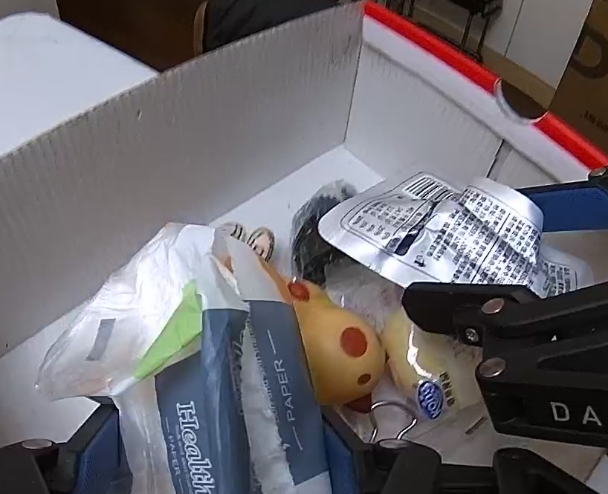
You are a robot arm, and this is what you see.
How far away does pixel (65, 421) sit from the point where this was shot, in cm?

Around 22.8 cm.

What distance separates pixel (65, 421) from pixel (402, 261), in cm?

That's roughly 16.4 cm.

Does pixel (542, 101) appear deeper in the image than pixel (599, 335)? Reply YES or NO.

YES

